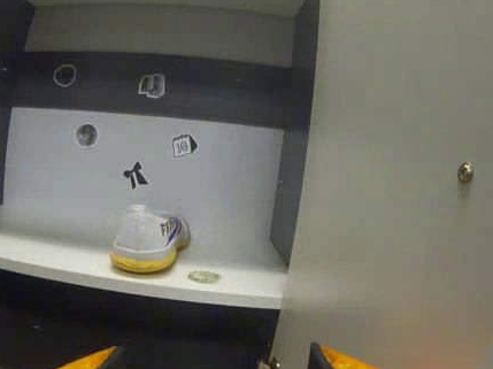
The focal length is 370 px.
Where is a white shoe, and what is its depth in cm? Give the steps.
Location: (154, 233)
Endpoints: (117, 232), (176, 251)
Apparent size = √((176 − 117)² + (251 − 232)²) = 62 px
Real size ≈ 6.3 cm
Depth = focal length × real size ÷ apparent size = 370 × 6.3 ÷ 62 = 37.6 cm
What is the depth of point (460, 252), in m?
0.109
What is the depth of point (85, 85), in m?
0.561
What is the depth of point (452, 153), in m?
0.120
